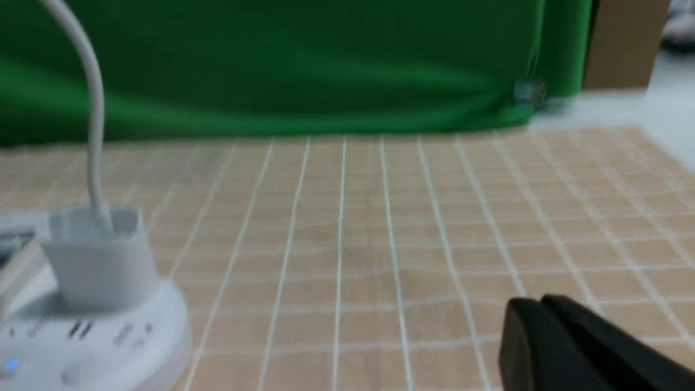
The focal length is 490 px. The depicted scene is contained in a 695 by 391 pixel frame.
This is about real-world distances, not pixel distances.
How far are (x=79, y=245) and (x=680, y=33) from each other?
102.5 cm

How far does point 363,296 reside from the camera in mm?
393

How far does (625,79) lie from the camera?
0.718 m

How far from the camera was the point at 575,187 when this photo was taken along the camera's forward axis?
1.714 ft

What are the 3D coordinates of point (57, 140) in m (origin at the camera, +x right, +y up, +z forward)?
(-0.396, 0.084, 0.653)

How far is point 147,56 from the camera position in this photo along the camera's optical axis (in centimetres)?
61.5

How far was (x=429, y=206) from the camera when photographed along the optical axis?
50.2cm

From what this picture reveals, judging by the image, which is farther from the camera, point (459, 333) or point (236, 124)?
point (236, 124)

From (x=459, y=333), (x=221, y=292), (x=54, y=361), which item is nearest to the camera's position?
(x=54, y=361)

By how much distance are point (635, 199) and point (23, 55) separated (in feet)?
2.366

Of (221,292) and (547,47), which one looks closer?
(221,292)

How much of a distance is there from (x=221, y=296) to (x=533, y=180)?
34.9cm

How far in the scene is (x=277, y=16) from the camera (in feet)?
1.967

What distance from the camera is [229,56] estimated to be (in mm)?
621

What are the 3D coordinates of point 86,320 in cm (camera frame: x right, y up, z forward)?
(-18.4, -7.9, 33.5)

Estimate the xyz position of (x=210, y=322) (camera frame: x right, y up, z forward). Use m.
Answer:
(-0.111, -0.090, 0.375)

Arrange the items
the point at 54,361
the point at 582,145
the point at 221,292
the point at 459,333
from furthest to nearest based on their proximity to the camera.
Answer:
the point at 582,145 → the point at 221,292 → the point at 459,333 → the point at 54,361

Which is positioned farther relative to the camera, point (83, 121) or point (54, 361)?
point (83, 121)

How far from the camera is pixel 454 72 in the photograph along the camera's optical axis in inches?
25.15

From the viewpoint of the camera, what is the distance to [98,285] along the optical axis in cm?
33.4

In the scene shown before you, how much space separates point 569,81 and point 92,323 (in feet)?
2.010

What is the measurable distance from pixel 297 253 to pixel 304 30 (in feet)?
1.006

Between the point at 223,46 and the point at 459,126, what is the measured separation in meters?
0.320
